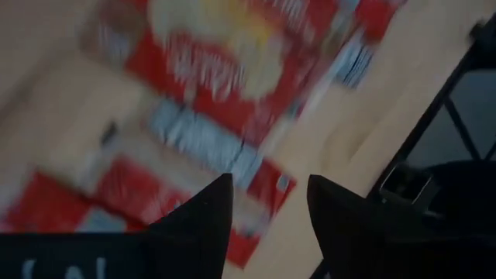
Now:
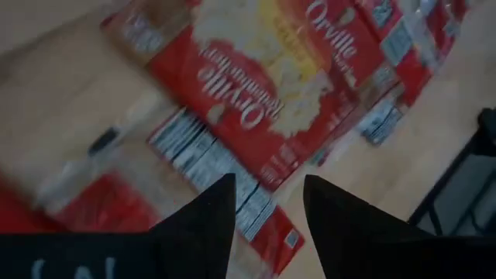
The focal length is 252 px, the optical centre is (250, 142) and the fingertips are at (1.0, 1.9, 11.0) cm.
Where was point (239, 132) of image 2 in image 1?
[214, 104]
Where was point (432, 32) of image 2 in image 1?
out of view
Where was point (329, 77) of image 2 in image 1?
[285, 38]
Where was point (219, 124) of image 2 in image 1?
[196, 101]
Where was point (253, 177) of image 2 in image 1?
[236, 137]
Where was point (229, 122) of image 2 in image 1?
[204, 98]
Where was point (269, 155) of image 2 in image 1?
[246, 117]
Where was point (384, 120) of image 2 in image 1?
[356, 61]
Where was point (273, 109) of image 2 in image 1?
[239, 78]
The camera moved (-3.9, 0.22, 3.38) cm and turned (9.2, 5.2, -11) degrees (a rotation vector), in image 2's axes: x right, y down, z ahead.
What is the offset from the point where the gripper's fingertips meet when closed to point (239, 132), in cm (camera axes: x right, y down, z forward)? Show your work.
In image 1: (214, 104)
Lens distortion: small
Without the rotation = (214, 104) rotated by (-9.2, -5.2, 11) degrees = (195, 136)
Disparity in x = 195 - 239 = -44 px
Pixels from centre = 195 - 250 = -55 px
Depth = (focal length * move right - pixels from centre * move ahead) / disparity = (252 * (-3.9) - (-55) * 3.38) / (-44) = (-982.8 - (-185.9)) / (-44) = -796.9 / (-44) = 18.1 cm
Right of the camera = (x - centre x) * depth / focal length = (239 - 250) * 18.1 / 252 = -0.8 cm
Down from the camera = (y - centre y) * depth / focal length = (132 - 142) * 18.1 / 252 = -0.7 cm
Offset = (right, down, depth) - fingertips = (-0.8, -0.7, 18.1) - (1.0, 1.9, 11.0) = (-1.8, -2.6, 7.1) cm
If I closed now, would that point be between the fingertips? no
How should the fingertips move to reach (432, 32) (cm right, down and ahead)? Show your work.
In image 1: out of view, so can't triangulate
Depth by eye ≈ 25.2 cm
Right of the camera ≈ 18.6 cm
Down from the camera ≈ -11.2 cm
Offset = (right, down, depth) - fingertips = (18.6, -11.2, 25.2) - (1.0, 1.9, 11.0) = (17.6, -13.1, 14.2) cm
If I closed now, would that point be between the fingertips? no
